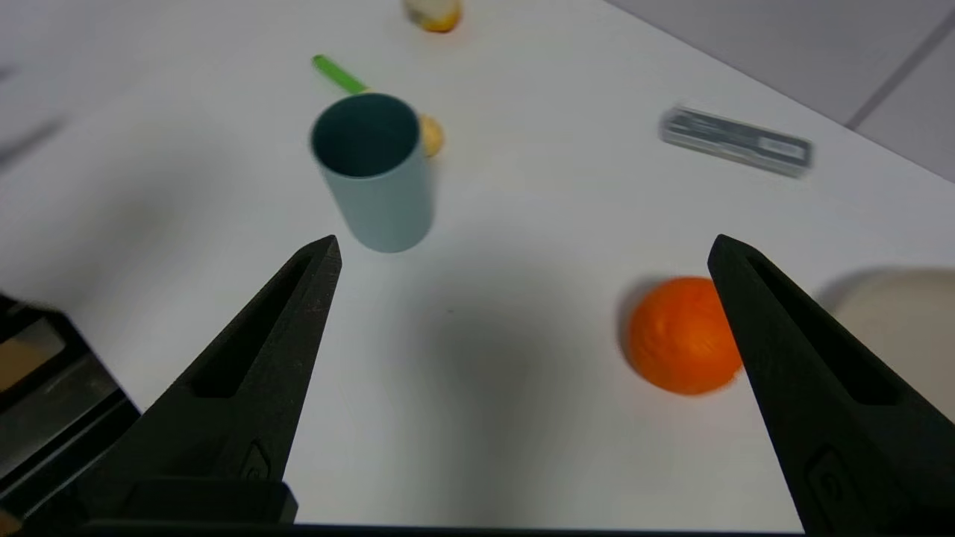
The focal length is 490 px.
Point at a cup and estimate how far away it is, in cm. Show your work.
Position in the image: (366, 131)
Edge pixels: (356, 94), (388, 252)
Apparent span = √((388 − 356)² + (252 − 94)²) = 161 px
Physical span ≈ 11.8 cm
Distance from the camera = focal length × physical span / apparent span = 490 × 11.8 / 161 = 35.9 cm
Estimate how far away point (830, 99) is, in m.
0.47
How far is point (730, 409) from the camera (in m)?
0.34
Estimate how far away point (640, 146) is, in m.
0.46
